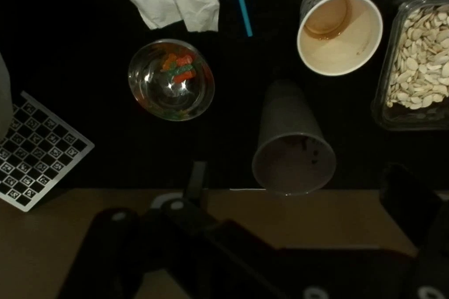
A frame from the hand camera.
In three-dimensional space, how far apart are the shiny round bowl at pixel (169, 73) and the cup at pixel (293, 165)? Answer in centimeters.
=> 22.7
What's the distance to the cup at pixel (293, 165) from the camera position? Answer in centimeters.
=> 42.7
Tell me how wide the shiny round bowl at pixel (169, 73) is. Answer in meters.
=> 0.116
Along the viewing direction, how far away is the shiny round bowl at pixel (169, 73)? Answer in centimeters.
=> 48.3
